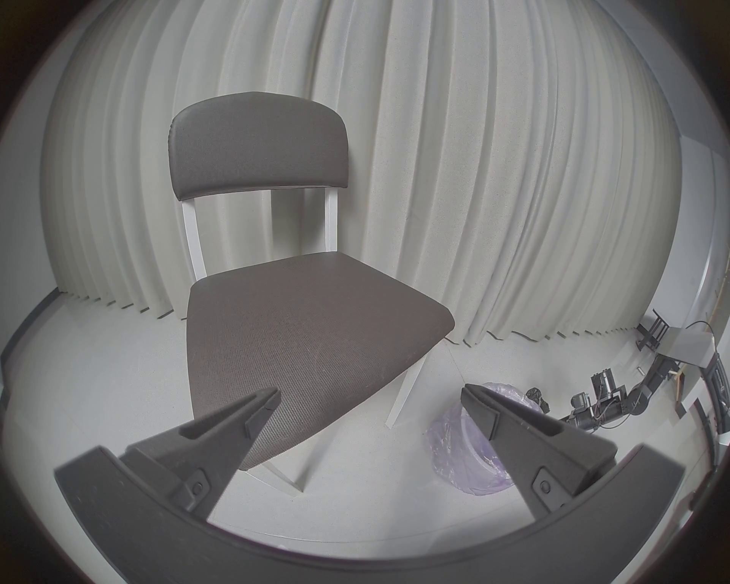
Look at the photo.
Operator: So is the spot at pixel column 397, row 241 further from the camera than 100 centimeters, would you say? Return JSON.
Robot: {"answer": false}
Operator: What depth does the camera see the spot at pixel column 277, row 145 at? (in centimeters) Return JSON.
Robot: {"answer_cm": 32.2}
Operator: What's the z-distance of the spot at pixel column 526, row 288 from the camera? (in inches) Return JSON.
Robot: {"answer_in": 29.2}
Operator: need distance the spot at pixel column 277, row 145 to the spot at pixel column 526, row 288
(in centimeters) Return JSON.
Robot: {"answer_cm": 105.0}
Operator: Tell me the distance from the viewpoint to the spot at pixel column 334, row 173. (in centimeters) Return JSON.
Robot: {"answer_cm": 43.4}
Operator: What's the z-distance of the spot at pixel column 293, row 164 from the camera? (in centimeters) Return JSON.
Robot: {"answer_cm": 36.4}
